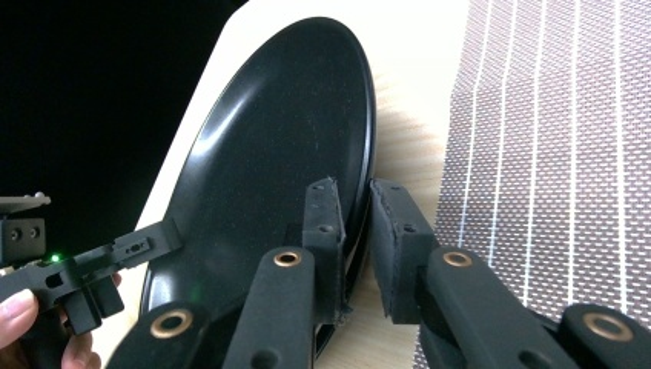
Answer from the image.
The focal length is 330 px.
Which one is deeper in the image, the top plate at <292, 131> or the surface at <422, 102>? the top plate at <292, 131>
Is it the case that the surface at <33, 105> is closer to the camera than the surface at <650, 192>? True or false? false
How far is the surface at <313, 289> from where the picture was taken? 6.3 cm
